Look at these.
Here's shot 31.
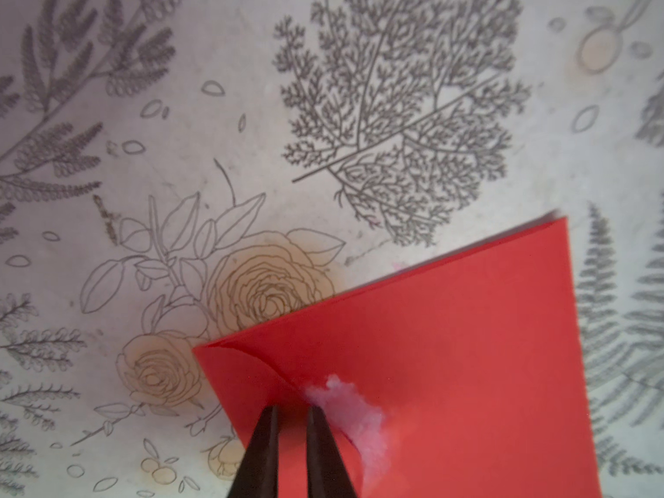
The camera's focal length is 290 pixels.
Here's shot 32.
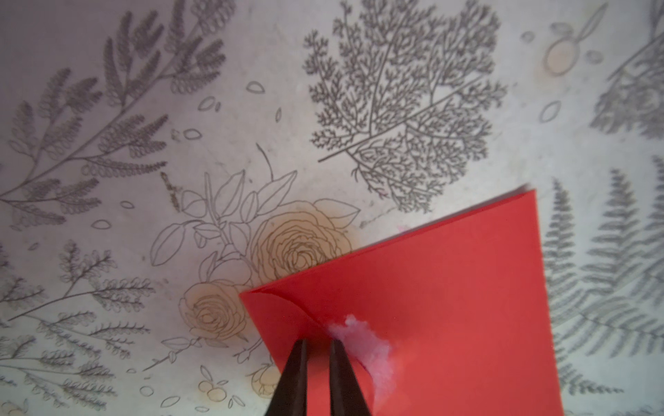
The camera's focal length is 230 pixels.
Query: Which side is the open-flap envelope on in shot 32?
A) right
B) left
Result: A)
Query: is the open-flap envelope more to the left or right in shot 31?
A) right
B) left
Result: A)
